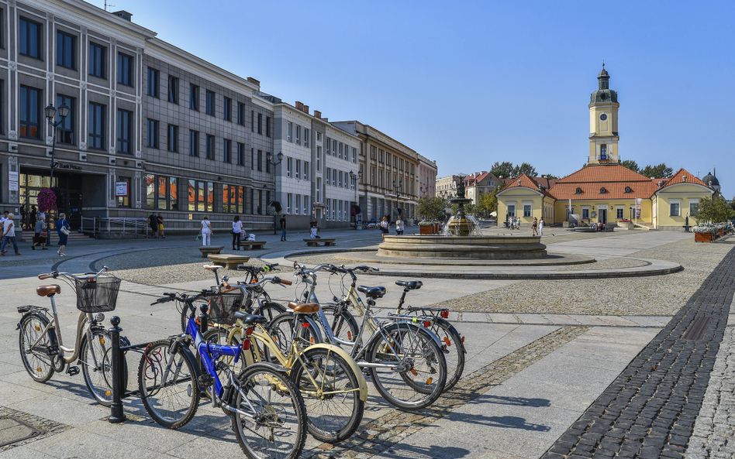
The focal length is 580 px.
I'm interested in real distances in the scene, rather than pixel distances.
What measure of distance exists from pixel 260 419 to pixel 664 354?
5.47 m

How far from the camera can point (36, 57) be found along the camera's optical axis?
99.1 feet

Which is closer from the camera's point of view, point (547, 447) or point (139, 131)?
point (547, 447)

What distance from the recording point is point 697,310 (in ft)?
35.1

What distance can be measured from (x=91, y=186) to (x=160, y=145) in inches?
240

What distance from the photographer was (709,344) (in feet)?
25.2

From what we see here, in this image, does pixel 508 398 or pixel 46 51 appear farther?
pixel 46 51

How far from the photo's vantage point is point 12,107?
28.8m

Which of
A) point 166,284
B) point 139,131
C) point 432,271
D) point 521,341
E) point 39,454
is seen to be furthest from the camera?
point 139,131

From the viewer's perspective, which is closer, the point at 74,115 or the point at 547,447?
the point at 547,447

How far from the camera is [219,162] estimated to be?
1805 inches

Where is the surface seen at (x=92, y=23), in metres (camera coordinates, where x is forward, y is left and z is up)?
(33.28, 15.66, 11.75)

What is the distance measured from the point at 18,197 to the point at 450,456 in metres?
30.8

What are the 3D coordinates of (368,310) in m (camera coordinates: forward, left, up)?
(5.23, -0.01, -0.73)

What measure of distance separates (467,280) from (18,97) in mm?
25661

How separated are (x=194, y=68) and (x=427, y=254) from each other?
29.8 metres

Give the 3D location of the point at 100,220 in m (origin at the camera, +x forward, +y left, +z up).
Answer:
(33.81, 15.47, 0.49)

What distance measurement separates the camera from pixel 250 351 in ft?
13.9

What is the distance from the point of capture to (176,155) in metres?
40.6

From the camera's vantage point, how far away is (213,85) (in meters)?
45.0

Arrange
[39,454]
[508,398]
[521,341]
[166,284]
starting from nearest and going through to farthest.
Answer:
[39,454], [508,398], [521,341], [166,284]

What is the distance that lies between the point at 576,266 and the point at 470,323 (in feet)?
36.1

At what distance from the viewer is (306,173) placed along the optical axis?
199ft
